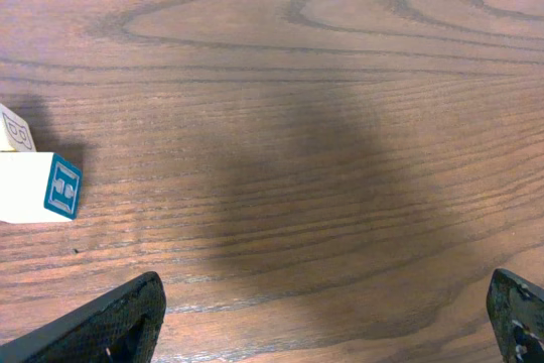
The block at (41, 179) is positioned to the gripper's left.
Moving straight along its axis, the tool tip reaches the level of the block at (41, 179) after 7 cm.
